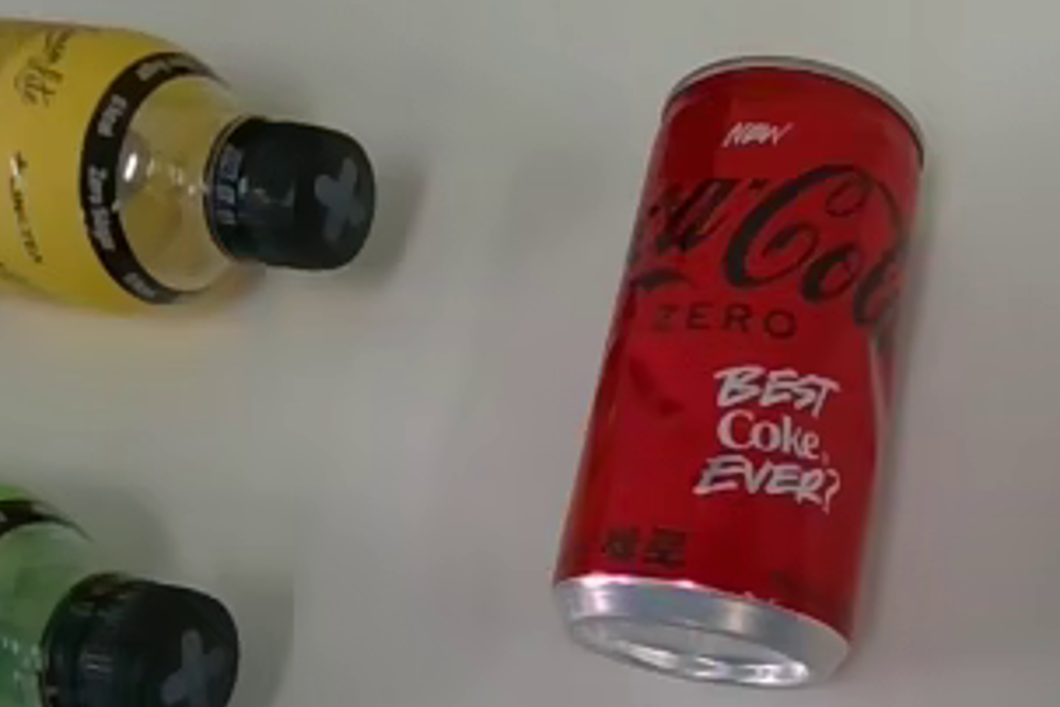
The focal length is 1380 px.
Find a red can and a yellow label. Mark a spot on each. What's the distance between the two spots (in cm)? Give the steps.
Red can: at (729, 467), depth ≈ 22.1 cm
Yellow label: at (5, 155), depth ≈ 28.2 cm
Difference in the image plane ≈ 16.1 cm
Depth difference = 28.2 − 22.1 = 6.1 cm
Total distance = √(difference in the image plane² + depth difference²) = √(16.1² + 6.1²) = 17.2 cm
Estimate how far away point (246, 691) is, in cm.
29.2
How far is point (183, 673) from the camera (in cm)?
25.4
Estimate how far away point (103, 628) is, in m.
0.251
